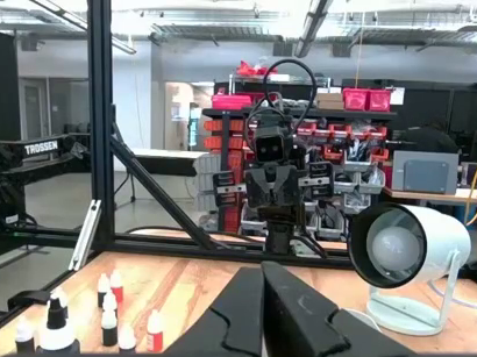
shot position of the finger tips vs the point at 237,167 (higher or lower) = lower
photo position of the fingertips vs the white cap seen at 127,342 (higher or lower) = higher
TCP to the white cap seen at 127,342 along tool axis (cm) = 23.5
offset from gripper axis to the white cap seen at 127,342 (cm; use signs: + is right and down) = -11.5, 22.1
